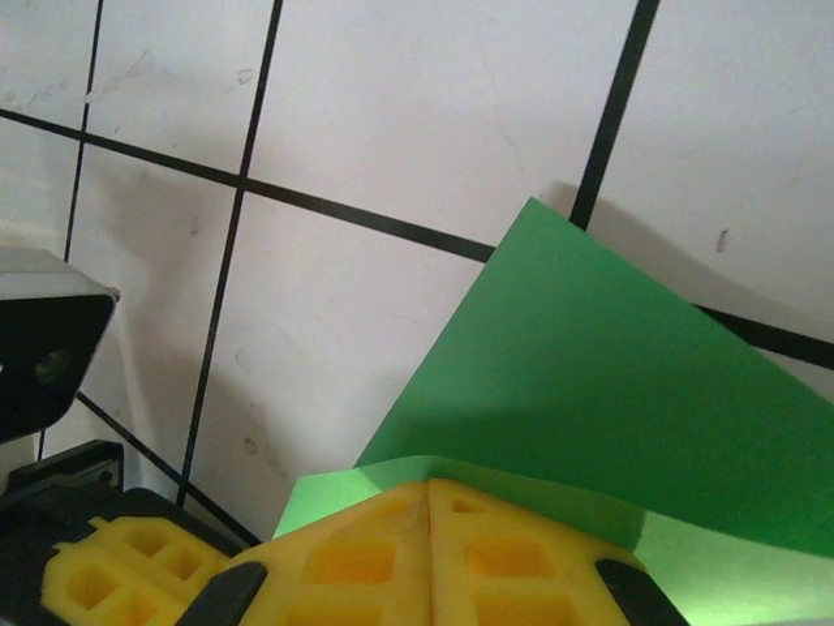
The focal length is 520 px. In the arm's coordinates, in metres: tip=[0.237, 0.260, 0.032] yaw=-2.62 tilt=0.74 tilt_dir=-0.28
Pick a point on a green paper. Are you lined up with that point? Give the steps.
Green paper: pixel (571, 372)
Spot straight below the gripper: (482, 479)
Error right in the picture ≈ 0.026 m
Error up in the picture ≈ 0.025 m
Picture right, in the arm's axes = (cos(yaw), sin(yaw)) = (cos(-2.62), sin(-2.62)) = (-0.867, -0.498)
Picture up, in the arm's axes = (-sin(yaw), cos(yaw)) = (0.498, -0.867)
Move = error right × picture right + error up × picture up = 0.026 × (-0.867, -0.498) + 0.025 × (0.498, -0.867) = (-0.010, -0.035) m
New position = tip + move = (0.237, 0.260) + (-0.010, -0.035) = (0.227, 0.225) m
Length of the move = √((-0.010)² + (-0.035)²) = 0.036 m
Lined up (within 0.02 m)? 0.036 ≥ 0.02, so no
